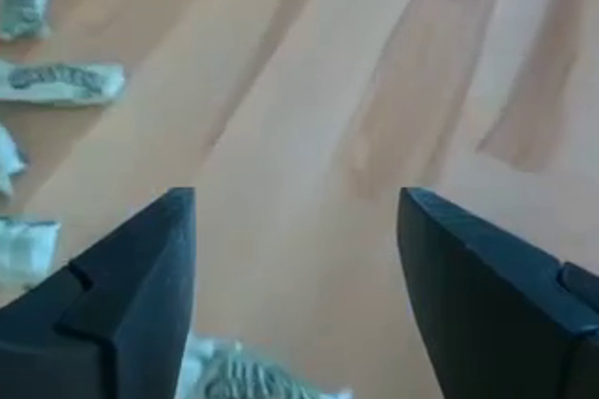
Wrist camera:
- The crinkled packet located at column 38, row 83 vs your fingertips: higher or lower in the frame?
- higher
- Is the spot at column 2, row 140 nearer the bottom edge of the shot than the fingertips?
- no
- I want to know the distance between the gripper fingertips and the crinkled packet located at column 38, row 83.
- roughly 15.6cm
